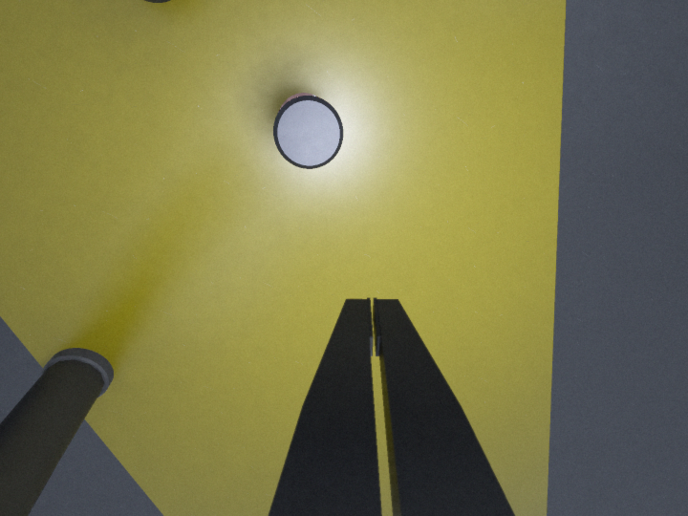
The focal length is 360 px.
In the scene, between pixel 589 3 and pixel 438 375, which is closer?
pixel 438 375

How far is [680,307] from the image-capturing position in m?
1.509

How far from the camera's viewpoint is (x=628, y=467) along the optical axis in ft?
6.491

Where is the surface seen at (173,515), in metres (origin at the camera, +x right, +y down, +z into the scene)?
(-0.345, 0.521, 0.734)

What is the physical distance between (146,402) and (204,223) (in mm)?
340

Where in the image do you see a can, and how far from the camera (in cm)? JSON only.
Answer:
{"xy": [308, 131], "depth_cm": 33.7}

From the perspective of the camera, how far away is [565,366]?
1.573m

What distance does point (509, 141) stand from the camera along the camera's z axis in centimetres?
49.1

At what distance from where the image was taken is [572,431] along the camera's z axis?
1.777m

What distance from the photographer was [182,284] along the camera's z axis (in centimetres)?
51.9

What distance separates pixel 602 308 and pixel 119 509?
2.226 metres

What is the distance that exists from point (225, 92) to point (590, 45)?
1104mm

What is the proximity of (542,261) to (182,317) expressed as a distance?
0.568 metres

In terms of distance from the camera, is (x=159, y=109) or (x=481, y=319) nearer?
(x=159, y=109)

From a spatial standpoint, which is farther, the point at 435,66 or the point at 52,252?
the point at 52,252

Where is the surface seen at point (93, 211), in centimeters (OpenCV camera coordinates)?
(-31.9, -5.9, 46.1)

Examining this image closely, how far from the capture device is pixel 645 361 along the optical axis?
162.6 cm

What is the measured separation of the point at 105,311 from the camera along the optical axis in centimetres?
52.2
